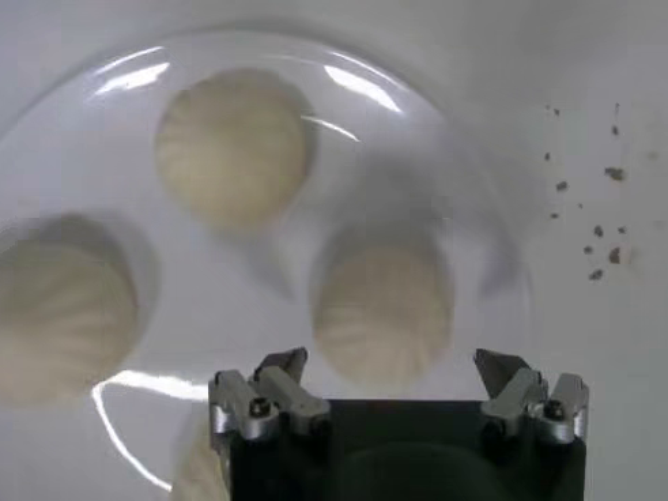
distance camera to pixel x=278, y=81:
25.8 centimetres
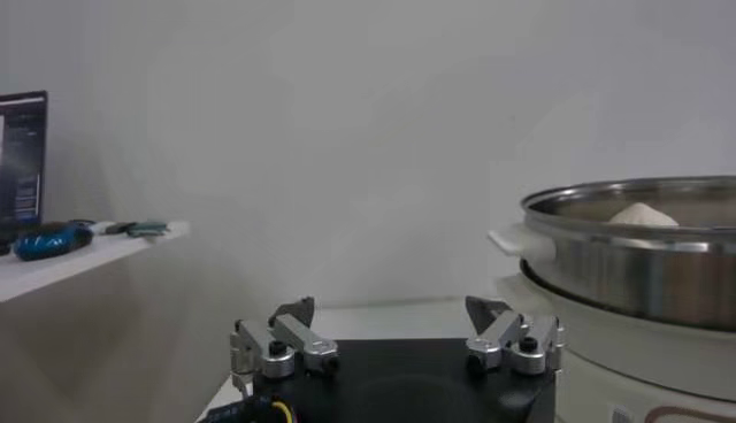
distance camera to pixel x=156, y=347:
79.3 centimetres
